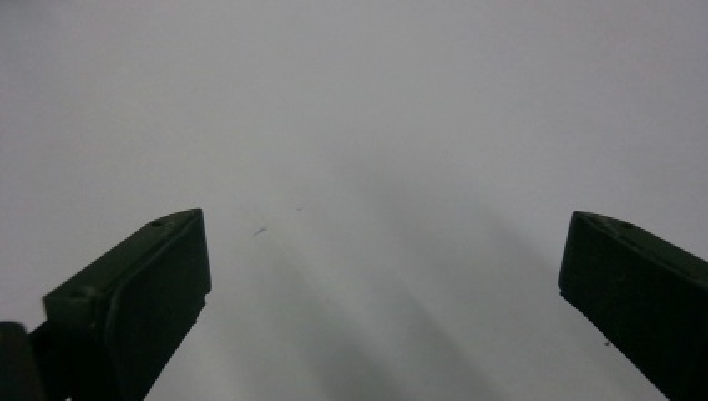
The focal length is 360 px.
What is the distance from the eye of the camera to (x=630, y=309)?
7.3cm

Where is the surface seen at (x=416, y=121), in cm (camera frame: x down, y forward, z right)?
(-4.0, 18.6, 3.2)

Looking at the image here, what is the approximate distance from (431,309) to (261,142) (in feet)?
0.366

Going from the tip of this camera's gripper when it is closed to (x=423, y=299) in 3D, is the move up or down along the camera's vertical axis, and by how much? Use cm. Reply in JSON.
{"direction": "down", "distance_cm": 3.3}

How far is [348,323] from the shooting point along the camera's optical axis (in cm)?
13.8

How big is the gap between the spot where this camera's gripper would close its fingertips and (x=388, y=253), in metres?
0.043

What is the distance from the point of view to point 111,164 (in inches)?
6.94

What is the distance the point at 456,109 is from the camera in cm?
19.0

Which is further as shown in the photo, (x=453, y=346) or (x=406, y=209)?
(x=406, y=209)

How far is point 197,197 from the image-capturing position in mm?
166

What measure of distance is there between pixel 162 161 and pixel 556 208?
0.185m

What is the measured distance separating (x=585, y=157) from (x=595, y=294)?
116 mm

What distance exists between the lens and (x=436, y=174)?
170mm

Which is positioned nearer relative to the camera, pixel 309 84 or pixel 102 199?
pixel 102 199

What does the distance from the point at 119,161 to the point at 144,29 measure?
10.3 centimetres

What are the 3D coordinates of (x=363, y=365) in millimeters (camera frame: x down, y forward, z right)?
(60, 131, 4)

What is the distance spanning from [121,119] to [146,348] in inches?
6.62

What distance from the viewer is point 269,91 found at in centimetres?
19.8

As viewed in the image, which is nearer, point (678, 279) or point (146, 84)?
point (678, 279)

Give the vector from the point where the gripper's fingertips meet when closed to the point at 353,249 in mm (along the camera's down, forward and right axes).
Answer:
(14, 40, -9)

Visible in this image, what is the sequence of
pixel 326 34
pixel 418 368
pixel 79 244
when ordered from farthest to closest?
pixel 326 34 > pixel 79 244 > pixel 418 368

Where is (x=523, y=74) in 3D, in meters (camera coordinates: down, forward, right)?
(-0.070, 0.201, 0.095)

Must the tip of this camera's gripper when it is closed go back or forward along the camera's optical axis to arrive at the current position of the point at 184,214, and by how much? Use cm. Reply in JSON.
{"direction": "back", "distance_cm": 2.8}

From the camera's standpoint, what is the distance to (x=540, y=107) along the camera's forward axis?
0.620ft

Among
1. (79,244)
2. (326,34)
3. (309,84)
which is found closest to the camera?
(79,244)

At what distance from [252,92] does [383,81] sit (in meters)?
0.072

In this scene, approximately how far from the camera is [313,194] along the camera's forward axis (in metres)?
0.166
